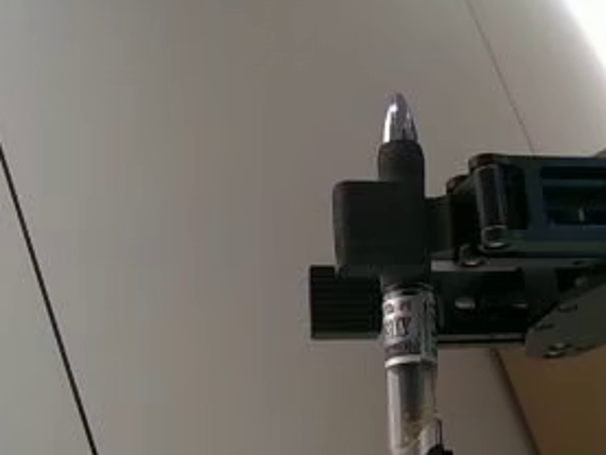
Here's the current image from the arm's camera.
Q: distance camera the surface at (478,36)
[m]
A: ~1.430 m
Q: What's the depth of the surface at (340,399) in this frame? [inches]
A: ~31.5 in
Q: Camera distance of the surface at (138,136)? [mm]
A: ~745 mm
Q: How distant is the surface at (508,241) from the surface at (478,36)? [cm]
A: ~133.2 cm
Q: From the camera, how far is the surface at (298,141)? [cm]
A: ~91.8 cm
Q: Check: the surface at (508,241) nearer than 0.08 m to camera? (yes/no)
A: no
